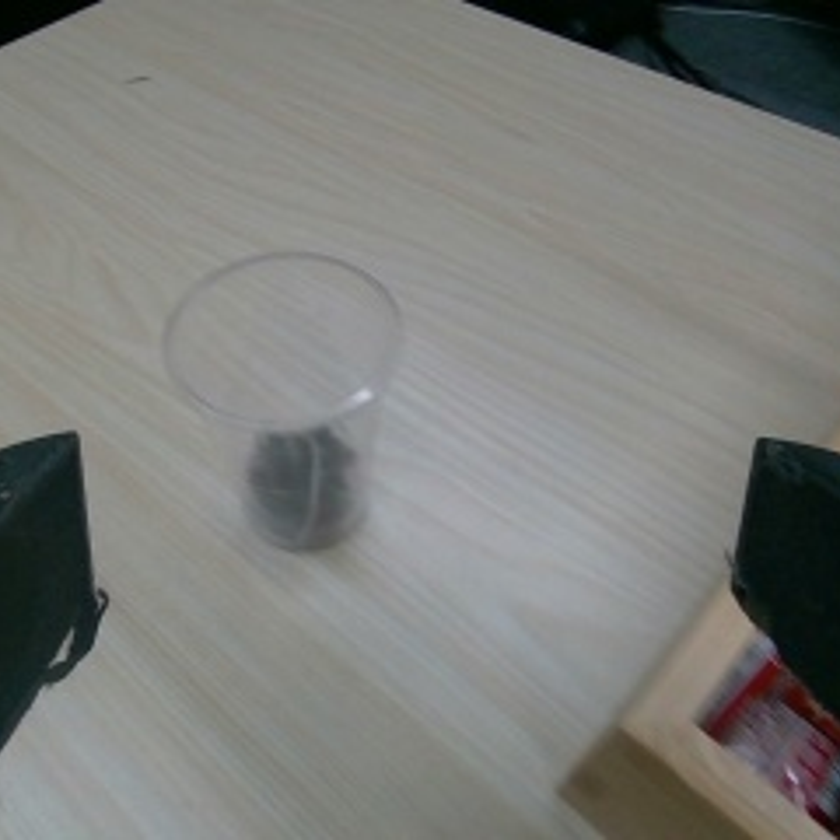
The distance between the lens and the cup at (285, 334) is 26 centimetres.
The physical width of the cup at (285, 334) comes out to 6 centimetres.
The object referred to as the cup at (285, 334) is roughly 9 centimetres long.
